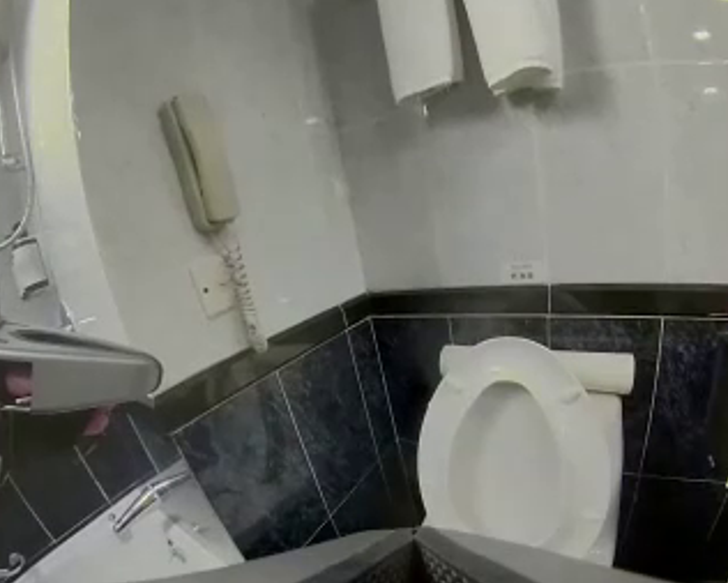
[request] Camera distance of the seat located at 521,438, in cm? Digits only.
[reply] 52.8
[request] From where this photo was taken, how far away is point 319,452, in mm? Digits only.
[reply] 748
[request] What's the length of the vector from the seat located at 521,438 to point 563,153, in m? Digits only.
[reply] 0.531
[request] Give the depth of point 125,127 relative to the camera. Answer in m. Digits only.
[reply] 0.471
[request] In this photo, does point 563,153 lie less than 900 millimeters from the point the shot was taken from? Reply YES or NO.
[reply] YES
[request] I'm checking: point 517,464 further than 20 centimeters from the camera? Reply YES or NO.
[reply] YES
